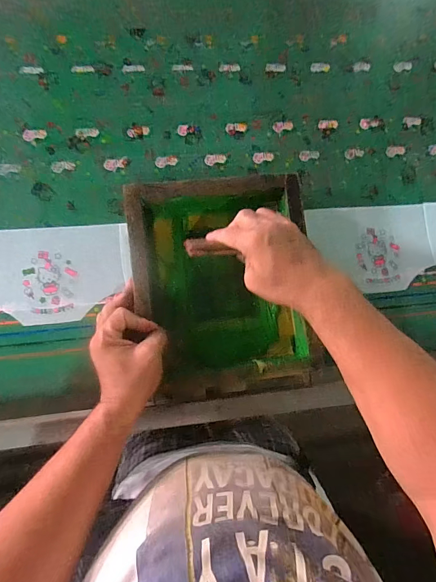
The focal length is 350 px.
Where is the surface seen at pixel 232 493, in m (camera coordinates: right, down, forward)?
(0.014, 0.200, 0.349)

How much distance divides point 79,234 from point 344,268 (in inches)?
16.00

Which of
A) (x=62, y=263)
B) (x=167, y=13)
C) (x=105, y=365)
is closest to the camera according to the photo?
(x=105, y=365)

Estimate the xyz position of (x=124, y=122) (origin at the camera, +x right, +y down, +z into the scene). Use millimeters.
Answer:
(-144, -261, 544)

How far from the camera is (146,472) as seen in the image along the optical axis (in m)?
0.532

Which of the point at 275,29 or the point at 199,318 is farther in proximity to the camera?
the point at 275,29

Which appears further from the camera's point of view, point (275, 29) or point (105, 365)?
point (275, 29)

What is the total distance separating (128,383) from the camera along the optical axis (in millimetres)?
413

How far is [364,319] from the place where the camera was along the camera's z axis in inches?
14.10

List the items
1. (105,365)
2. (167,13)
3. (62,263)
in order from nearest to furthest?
(105,365), (62,263), (167,13)

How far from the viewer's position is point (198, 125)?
556mm

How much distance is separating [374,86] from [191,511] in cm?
68.3

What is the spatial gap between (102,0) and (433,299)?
0.716 meters

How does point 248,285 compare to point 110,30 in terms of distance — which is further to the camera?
point 110,30

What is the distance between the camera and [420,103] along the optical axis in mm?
603

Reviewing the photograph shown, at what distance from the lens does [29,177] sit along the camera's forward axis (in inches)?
20.45

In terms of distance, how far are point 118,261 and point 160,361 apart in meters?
0.173

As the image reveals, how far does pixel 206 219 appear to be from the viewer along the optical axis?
0.530m

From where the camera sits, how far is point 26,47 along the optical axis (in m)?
0.540

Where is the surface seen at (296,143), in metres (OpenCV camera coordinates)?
(0.127, -0.239, 0.571)

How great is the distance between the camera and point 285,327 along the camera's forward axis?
0.532 meters

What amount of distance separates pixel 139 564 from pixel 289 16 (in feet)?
2.581

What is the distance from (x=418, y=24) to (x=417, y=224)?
0.367 meters
